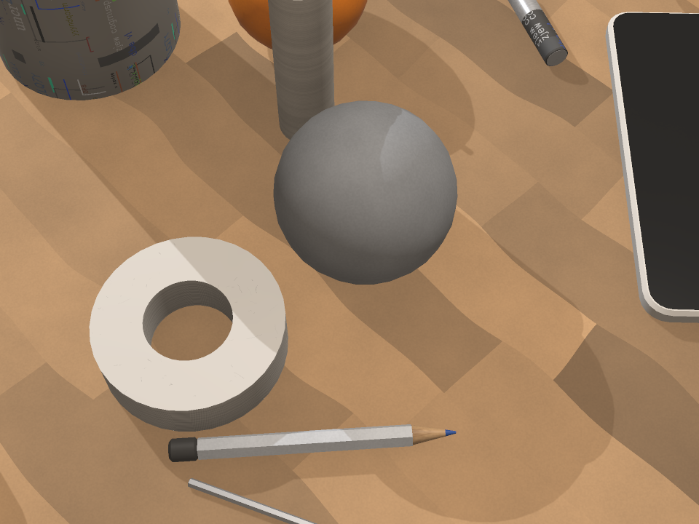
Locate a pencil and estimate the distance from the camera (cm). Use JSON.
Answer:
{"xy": [301, 442], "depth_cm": 36.5}

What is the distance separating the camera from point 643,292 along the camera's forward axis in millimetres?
396

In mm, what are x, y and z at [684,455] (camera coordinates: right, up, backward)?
(117, -68, -371)

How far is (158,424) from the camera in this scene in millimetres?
373

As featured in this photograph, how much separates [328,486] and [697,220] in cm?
17.6

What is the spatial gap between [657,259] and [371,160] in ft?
0.405

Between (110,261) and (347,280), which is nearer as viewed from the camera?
(347,280)

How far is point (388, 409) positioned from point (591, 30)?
0.203 meters

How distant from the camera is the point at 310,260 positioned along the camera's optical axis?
1.230 ft

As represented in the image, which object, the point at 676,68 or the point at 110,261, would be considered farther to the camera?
the point at 676,68

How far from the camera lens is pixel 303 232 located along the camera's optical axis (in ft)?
1.200

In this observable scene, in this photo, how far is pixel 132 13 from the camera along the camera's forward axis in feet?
1.366

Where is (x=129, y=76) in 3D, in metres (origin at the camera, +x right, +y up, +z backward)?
(-0.091, 0.077, -0.440)

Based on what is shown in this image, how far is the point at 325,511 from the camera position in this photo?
361 mm

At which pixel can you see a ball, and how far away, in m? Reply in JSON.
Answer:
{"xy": [365, 192], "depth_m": 0.353}

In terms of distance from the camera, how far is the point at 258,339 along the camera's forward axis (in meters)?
0.372

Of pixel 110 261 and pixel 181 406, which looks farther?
pixel 110 261

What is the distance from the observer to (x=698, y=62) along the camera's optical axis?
45.1 centimetres

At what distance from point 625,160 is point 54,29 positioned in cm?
23.0
